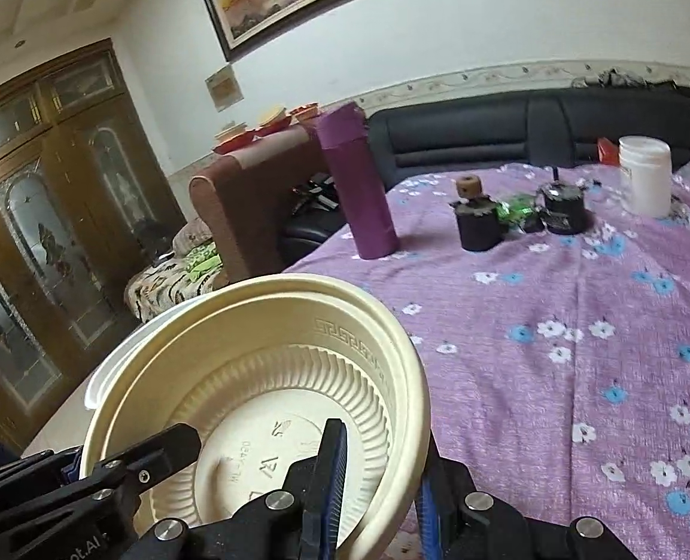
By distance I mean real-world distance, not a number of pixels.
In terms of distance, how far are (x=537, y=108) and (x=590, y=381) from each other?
4.617ft

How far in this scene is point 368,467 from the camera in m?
0.128

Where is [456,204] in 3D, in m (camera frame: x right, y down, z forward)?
(0.148, -0.104, 0.472)

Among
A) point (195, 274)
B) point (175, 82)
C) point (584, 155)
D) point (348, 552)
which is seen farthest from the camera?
point (175, 82)

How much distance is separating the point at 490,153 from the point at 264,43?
156.4 centimetres

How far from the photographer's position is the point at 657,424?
175 mm

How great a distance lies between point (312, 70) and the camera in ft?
6.280

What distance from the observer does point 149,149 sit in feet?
9.765

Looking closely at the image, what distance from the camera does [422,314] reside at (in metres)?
0.384

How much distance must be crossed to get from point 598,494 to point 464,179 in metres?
0.397

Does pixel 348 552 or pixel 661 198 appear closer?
pixel 348 552

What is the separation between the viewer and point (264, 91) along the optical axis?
2.162 metres

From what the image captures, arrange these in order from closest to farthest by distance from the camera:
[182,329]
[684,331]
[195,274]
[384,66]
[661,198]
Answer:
[182,329], [684,331], [661,198], [384,66], [195,274]

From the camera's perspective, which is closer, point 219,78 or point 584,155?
point 584,155

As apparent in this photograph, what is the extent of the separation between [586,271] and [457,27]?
162.2 centimetres

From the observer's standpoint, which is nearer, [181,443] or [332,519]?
[332,519]

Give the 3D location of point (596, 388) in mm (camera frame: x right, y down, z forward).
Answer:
(194, 77, 225)

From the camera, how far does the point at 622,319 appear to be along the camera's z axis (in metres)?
0.271

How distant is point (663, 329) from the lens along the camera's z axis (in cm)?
23.9

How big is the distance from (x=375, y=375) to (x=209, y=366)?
0.088 m

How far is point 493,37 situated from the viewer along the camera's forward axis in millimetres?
1337

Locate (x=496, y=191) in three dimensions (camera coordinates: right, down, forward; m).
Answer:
(0.267, -0.166, 0.610)

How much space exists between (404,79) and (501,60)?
1.678 ft
